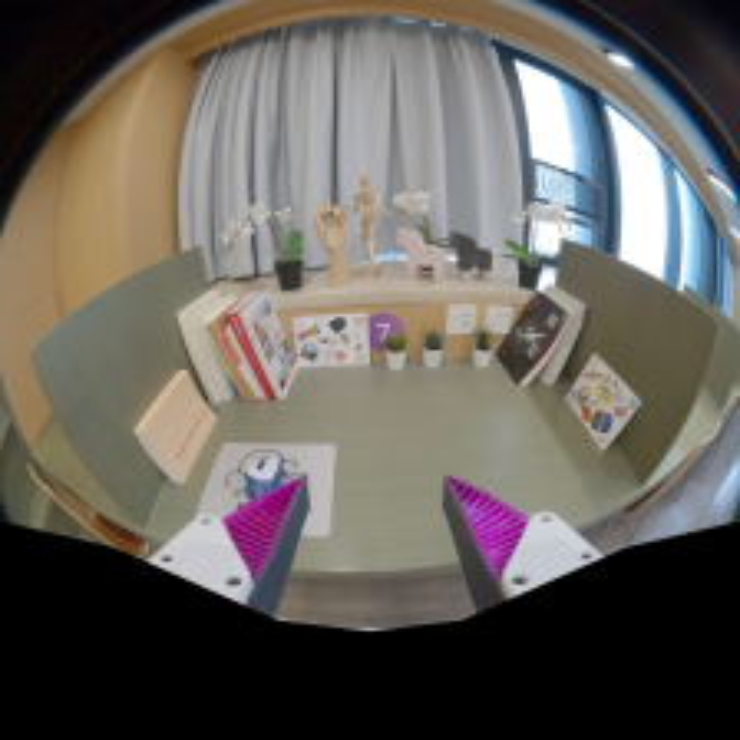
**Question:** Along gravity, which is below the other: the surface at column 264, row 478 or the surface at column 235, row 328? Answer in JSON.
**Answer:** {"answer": "surface at column 264, row 478"}

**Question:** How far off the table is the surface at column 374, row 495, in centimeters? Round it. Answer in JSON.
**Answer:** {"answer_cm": 0}

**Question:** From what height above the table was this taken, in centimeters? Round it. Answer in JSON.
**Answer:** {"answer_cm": 43}

